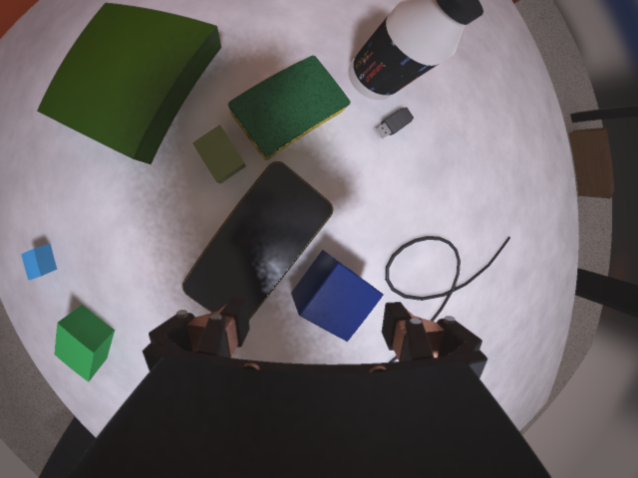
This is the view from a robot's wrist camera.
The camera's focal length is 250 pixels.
| Euclidean distance to the phone at (258, 241) from fingertips | 4.6in. |
| tool tip to the sponge at (288, 106) | 6.3in. |
| distance from fingertips to the block at (219, 154) | 5.7in. |
| required lateral move for the cube at (334, 297) | Right. |
| fingertip-to-bottle at (410, 44) lateral offset | 2.5in right. |
| the USB stick at (394, 122) relative to gripper | 2.9in right, 4.9in up, 5.3in forward. |
| the cube at (83, 342) L-R distance from jaws | 8.6in left. |
